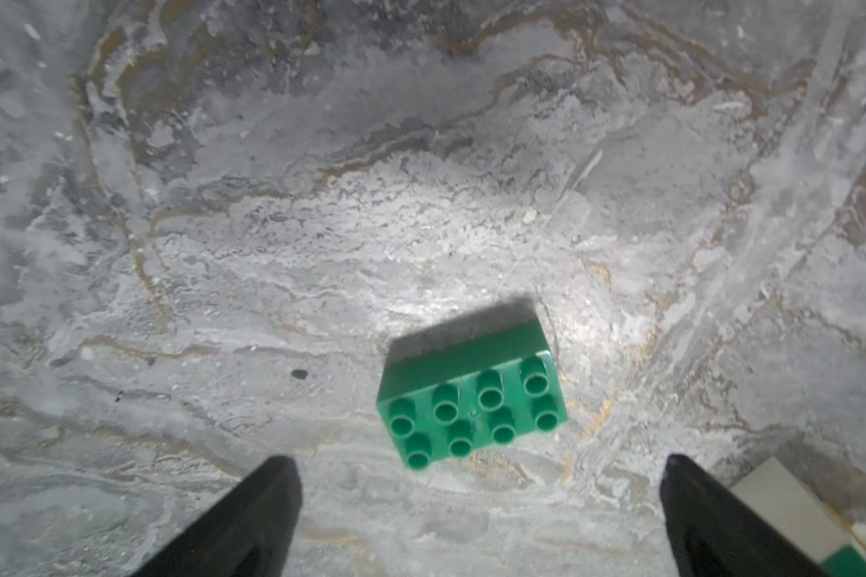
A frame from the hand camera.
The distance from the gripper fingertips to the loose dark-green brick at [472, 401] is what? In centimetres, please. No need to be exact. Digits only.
4
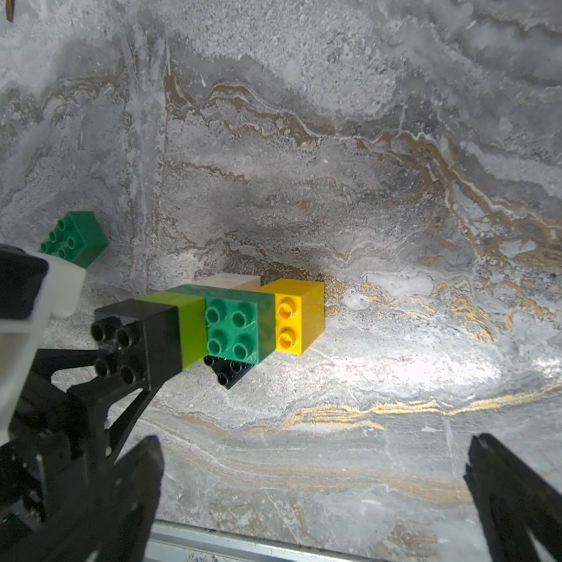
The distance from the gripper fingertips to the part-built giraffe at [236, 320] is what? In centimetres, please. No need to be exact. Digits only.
9
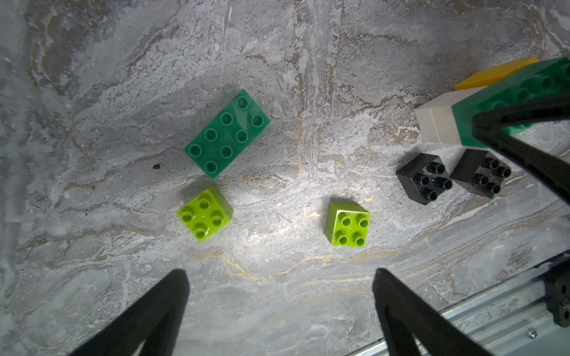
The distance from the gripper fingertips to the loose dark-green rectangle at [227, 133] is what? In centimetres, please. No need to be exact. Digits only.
10
